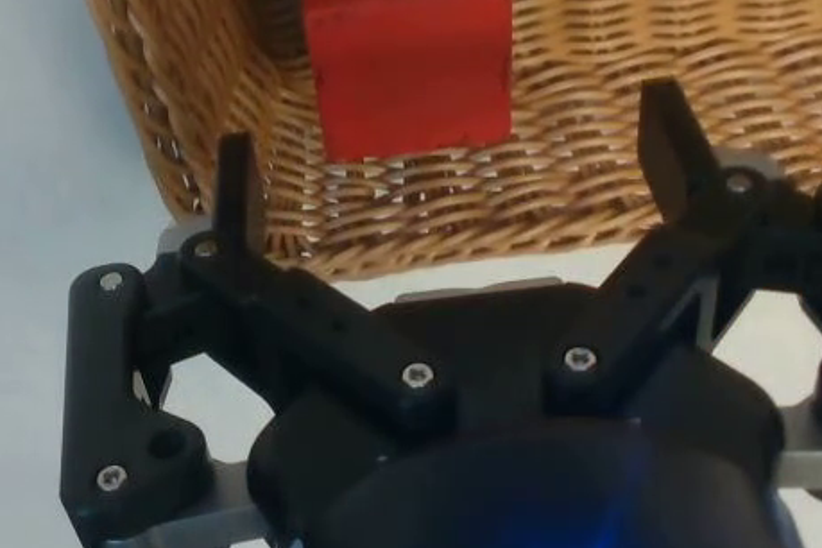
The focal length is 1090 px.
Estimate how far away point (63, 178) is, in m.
0.39
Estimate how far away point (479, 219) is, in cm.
32.5
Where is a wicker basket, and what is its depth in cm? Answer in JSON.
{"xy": [140, 27], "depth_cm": 26.1}
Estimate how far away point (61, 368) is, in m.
0.47
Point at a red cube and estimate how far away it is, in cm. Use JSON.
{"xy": [405, 18], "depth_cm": 26.2}
